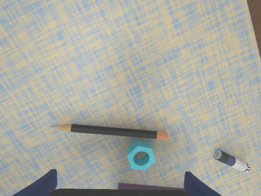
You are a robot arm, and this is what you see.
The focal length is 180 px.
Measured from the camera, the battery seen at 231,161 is 0.243 meters away.
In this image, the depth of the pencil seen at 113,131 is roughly 0.223 meters.
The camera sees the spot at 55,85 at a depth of 0.214 meters.
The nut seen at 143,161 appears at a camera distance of 0.238 meters.
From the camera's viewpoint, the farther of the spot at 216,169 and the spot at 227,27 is the spot at 216,169.
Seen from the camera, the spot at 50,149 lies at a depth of 0.230 meters.
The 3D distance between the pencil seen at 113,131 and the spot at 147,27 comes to 0.129 meters.
